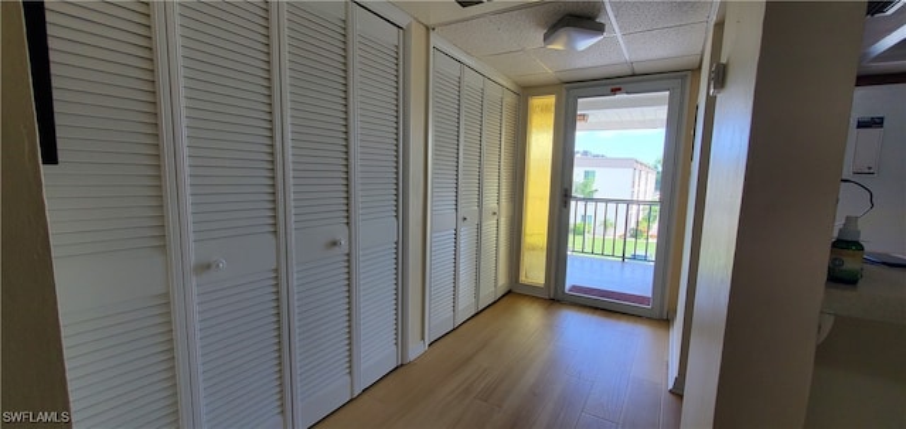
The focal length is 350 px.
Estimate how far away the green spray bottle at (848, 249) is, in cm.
73.8
